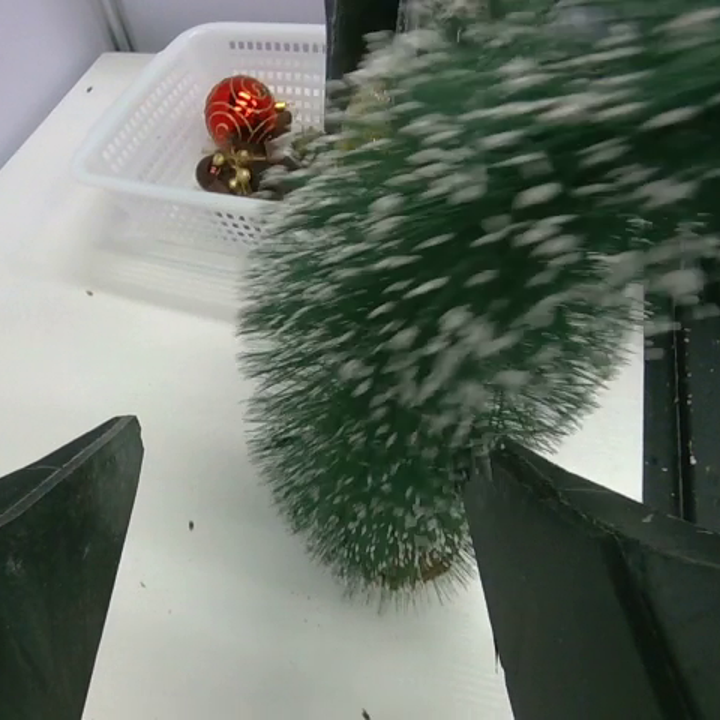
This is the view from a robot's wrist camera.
If the robot was trying to centre the red bauble, did its aim overshoot to the left?
no

Should a rope on the red bauble be pulled rightwards to centre it in the frame?
yes

Is the claim 'the white basket at 141,153 is not on the right side of the photo' correct?
yes

